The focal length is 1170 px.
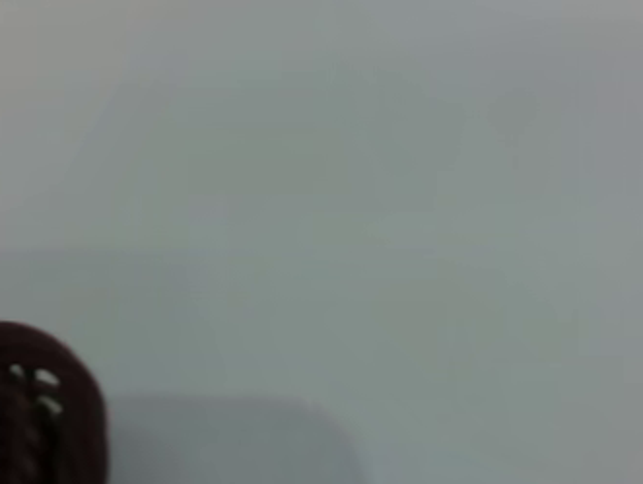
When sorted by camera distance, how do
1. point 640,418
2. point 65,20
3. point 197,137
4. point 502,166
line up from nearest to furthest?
point 640,418, point 502,166, point 197,137, point 65,20

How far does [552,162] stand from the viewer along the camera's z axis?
0.34 m

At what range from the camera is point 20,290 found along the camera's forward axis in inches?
15.43

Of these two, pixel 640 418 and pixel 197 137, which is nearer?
pixel 640 418

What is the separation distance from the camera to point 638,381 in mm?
290

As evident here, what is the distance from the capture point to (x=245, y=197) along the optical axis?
15.02 inches

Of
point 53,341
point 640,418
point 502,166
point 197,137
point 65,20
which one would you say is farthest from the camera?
point 65,20

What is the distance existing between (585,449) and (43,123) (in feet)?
0.83

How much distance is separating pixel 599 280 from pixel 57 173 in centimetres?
20.4

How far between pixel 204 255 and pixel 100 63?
0.401ft

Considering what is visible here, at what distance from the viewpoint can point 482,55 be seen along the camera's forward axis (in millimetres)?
384

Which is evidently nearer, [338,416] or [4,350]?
[4,350]

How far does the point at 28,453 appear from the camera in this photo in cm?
20.9

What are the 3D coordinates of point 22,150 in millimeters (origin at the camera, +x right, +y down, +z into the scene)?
(-111, -34, 440)

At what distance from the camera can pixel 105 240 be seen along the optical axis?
1.289 feet

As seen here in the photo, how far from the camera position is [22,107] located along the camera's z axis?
45.7cm

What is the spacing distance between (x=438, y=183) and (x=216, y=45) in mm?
124

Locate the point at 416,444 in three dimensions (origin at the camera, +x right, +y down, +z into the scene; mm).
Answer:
(25, 52, 301)

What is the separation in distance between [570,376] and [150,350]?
0.13m

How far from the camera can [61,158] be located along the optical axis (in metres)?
0.43

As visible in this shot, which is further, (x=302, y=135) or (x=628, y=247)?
(x=302, y=135)

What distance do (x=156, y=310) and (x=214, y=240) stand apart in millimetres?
30

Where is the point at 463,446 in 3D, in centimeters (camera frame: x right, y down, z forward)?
(3.6, 5.2, 29.6)
